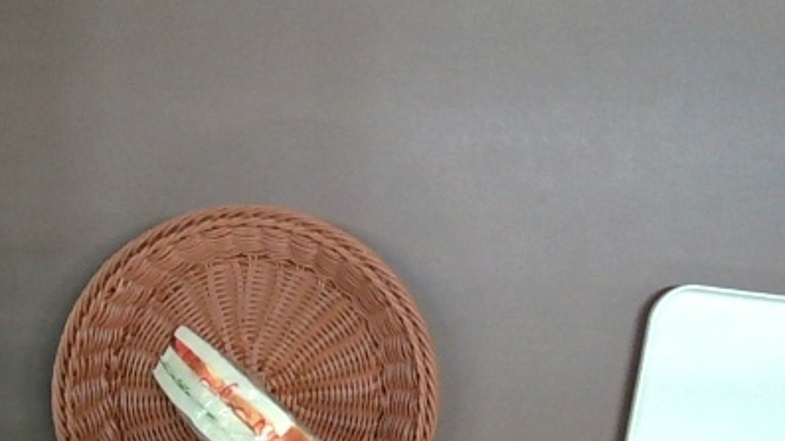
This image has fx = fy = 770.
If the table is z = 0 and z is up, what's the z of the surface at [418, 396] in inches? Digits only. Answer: 1.8
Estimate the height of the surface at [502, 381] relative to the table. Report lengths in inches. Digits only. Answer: 0.0
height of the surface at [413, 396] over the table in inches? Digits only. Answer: 1.7
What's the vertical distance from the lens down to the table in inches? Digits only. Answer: 24.8
